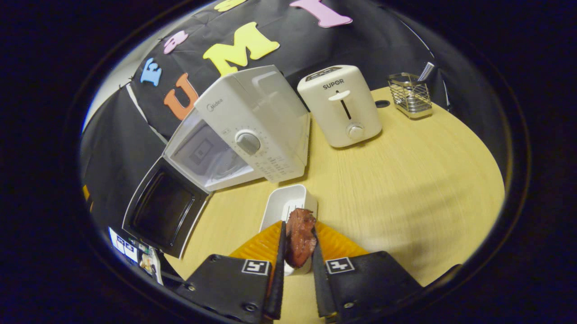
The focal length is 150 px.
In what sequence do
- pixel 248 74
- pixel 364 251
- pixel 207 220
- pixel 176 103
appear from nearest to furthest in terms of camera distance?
pixel 364 251 < pixel 248 74 < pixel 207 220 < pixel 176 103

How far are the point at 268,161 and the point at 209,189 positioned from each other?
0.334m

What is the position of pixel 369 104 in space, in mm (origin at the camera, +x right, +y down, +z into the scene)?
(141, -123, 205)

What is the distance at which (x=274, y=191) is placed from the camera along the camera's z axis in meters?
0.227

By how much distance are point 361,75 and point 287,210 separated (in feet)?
0.949

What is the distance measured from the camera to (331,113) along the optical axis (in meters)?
0.232

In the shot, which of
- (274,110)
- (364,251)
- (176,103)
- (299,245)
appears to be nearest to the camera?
(364,251)

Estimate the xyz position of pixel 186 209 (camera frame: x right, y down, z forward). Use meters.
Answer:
(-0.351, 0.169, 0.372)

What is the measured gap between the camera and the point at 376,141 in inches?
9.80

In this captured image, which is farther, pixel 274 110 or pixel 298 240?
pixel 274 110

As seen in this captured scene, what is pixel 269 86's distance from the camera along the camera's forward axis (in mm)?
251

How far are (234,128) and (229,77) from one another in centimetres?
9.0

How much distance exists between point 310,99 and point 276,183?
0.212m

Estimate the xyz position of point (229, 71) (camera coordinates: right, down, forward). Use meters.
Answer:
(-0.303, -0.536, 0.524)

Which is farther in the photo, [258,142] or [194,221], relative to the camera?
[194,221]

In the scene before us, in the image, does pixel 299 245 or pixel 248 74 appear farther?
pixel 248 74

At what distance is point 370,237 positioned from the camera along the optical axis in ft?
0.464

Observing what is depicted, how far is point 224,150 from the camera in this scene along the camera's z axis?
574 millimetres

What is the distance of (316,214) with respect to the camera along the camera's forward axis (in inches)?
8.19

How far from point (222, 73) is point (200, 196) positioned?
26.36 inches

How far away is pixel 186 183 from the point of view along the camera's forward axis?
0.394 metres

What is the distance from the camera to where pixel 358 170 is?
23.1 centimetres

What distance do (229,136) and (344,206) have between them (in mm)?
220
